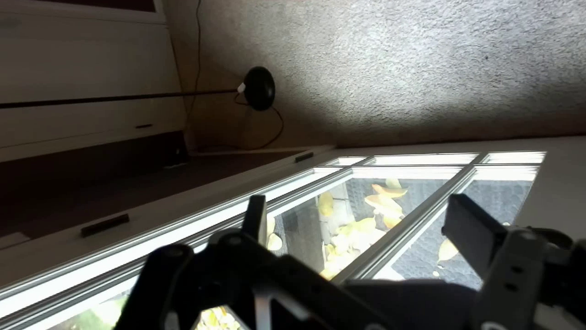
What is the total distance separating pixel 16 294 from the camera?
0.521 m

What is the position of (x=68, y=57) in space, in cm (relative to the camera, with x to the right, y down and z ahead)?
(-146.8, -71.4, 217.4)

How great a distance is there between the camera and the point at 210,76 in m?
2.318

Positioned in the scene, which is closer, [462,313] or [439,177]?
[462,313]

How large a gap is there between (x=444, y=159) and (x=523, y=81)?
1.268 ft

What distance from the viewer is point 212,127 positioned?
2453 mm

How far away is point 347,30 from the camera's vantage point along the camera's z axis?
5.128 feet

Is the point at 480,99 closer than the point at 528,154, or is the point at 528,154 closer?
the point at 528,154

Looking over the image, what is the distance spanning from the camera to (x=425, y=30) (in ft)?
4.377

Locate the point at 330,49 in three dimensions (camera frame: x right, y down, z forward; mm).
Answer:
(172, -578, 1649)

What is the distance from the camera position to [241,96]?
2148 mm

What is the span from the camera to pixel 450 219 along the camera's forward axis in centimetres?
15.8

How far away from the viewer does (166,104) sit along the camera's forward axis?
2630 mm

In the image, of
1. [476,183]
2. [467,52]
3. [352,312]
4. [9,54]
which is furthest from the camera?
[9,54]

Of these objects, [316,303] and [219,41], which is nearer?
[316,303]

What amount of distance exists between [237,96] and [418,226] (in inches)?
69.37

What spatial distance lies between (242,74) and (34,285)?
1757mm

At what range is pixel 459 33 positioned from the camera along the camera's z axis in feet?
4.154

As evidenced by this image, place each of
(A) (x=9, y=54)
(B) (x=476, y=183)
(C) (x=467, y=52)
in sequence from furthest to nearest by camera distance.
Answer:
(A) (x=9, y=54), (C) (x=467, y=52), (B) (x=476, y=183)

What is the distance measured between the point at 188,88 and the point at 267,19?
0.962 m

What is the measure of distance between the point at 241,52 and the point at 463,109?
1329 mm

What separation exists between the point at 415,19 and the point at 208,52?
1.433m

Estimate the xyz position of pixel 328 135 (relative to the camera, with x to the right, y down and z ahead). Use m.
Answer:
(0.174, -0.169, 1.801)
